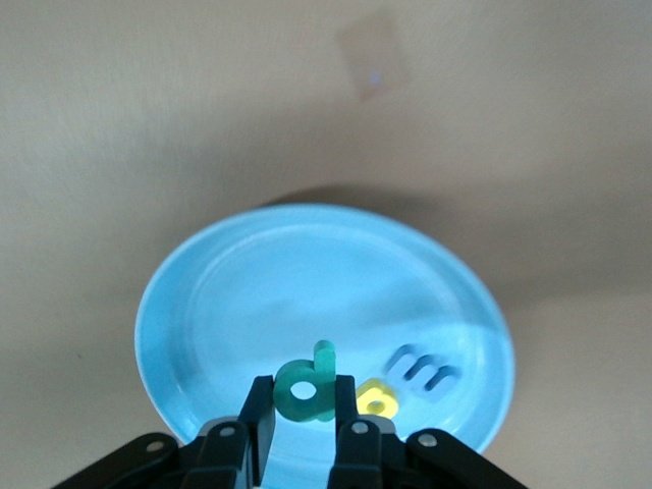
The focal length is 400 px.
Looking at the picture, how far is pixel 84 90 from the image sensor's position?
0.186 metres

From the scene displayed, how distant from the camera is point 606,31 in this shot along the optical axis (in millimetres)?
152

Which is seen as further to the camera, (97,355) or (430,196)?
(97,355)

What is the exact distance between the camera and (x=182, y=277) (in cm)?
20.1

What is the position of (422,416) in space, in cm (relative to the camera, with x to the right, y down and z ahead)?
(5.5, 9.9, 23.3)

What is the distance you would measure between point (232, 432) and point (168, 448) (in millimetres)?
18

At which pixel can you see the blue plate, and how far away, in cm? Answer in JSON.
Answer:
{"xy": [205, 275], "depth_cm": 20.5}

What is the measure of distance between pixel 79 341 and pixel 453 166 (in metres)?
0.250

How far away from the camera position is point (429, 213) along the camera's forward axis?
0.190m

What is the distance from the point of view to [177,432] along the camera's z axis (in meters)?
0.235

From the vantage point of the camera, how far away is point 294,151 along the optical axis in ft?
0.609

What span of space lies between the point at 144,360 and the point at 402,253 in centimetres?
15.2

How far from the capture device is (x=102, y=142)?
0.643 feet

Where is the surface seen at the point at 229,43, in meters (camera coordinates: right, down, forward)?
(-0.043, -0.089, 0.170)

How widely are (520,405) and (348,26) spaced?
0.223m

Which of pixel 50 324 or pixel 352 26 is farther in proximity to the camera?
pixel 50 324

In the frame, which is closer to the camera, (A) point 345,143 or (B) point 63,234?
(A) point 345,143

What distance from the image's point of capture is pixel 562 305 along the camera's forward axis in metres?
0.202
